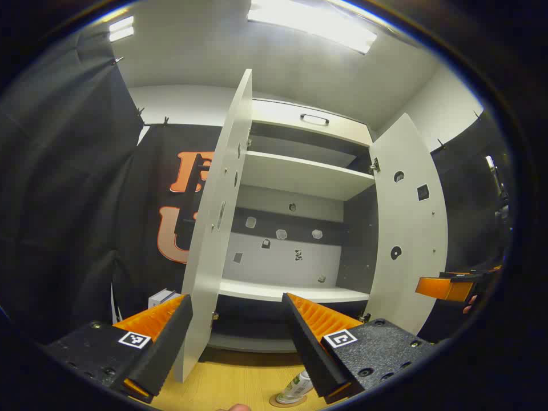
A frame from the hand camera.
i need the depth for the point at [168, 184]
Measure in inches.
35.5 inches
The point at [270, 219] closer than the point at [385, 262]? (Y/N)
N
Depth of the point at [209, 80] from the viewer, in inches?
66.8 inches
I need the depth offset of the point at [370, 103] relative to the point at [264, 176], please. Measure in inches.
43.6 inches
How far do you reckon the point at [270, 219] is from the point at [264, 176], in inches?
8.3 inches
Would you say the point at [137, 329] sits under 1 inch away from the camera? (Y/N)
N
